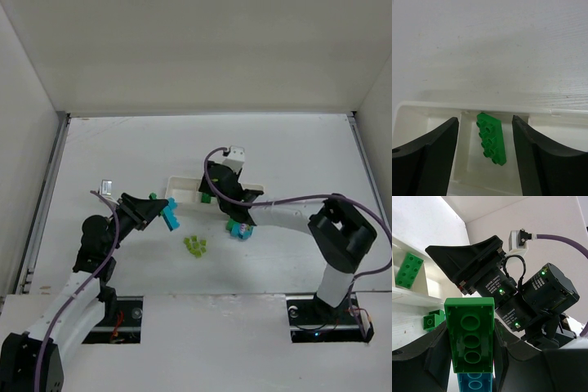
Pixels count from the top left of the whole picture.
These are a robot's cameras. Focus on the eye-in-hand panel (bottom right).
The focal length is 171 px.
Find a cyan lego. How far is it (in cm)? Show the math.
Position in the image: (475, 383)
Edges: (458, 385), (492, 385)
Size in pixels = 492 - 458 = 34 px
True size ≈ 3.0 cm
Distance from the camera = focal length · true size / size in pixels = 171 · 3.0 / 34 = 15.1 cm
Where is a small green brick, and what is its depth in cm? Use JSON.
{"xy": [433, 320], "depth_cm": 37.3}
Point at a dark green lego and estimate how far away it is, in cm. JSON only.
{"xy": [470, 341], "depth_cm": 12.5}
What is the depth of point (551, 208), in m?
0.812
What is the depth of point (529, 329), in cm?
29.4
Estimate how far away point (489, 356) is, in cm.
13.1
